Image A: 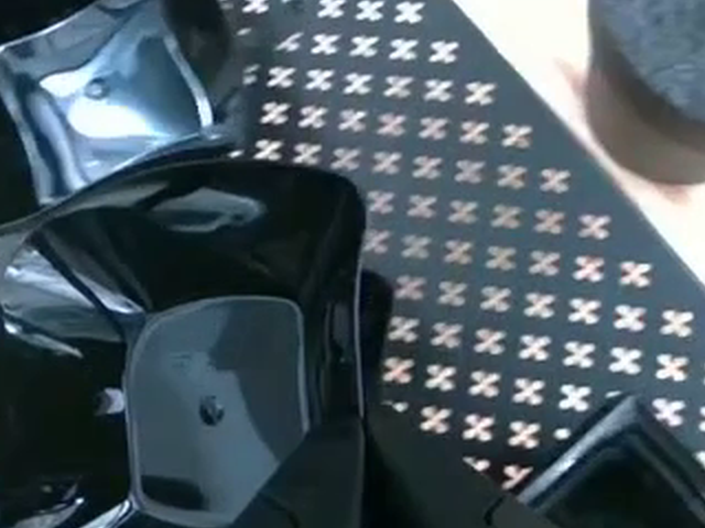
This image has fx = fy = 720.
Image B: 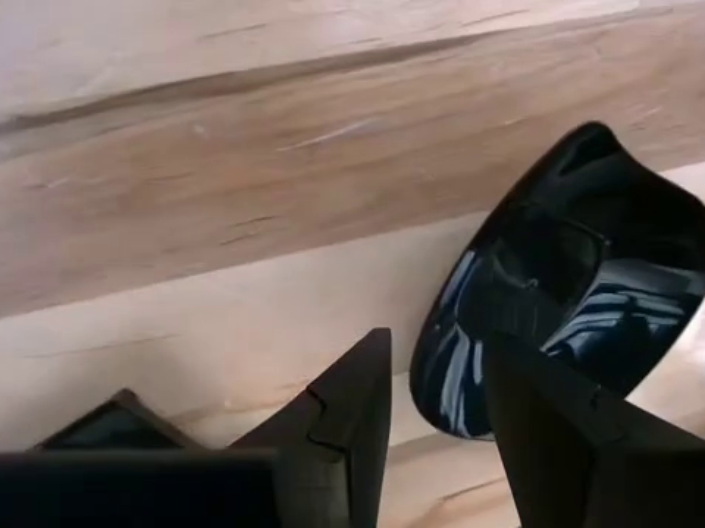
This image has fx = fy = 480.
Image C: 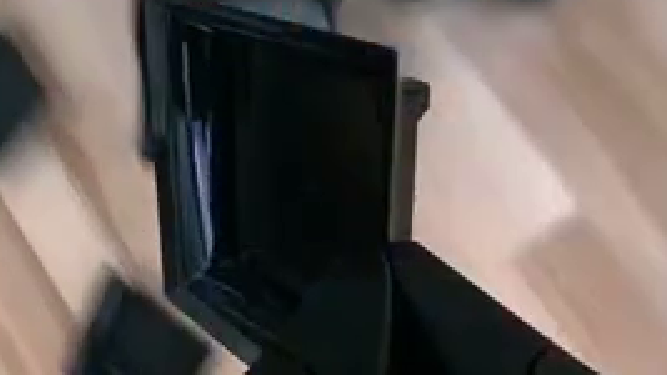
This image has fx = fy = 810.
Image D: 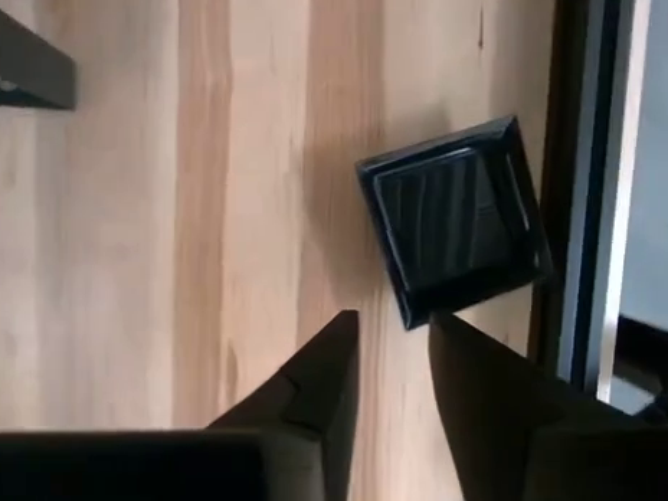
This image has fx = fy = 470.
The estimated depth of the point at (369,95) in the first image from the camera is 21 cm.
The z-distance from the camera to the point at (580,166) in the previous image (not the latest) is 28 cm.
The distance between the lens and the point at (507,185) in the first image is 20 cm.
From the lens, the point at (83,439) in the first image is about 15 cm away.
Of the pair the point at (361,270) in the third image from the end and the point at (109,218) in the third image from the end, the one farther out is the point at (361,270) in the third image from the end.
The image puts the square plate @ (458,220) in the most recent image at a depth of 18 cm.
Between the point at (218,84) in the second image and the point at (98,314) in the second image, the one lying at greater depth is the point at (98,314) in the second image.
